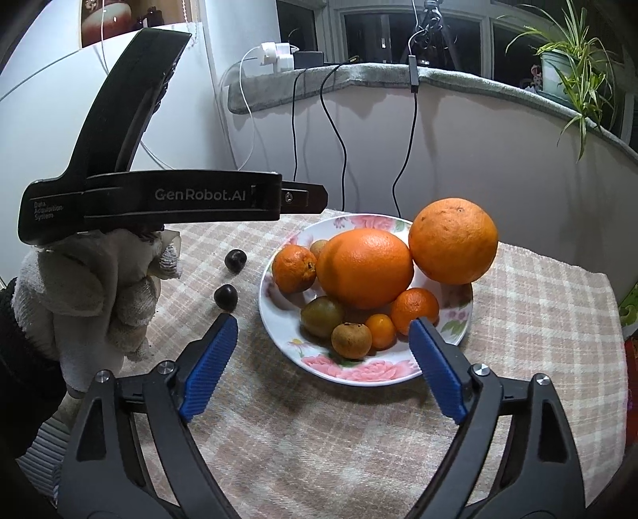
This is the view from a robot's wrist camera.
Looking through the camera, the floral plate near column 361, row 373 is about 14 centimetres away.
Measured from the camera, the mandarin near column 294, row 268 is 19 centimetres away.
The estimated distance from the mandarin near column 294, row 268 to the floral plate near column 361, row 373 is 9 centimetres.
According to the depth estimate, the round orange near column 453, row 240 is 15 centimetres from the camera.
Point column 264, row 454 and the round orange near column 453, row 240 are 19 centimetres apart.
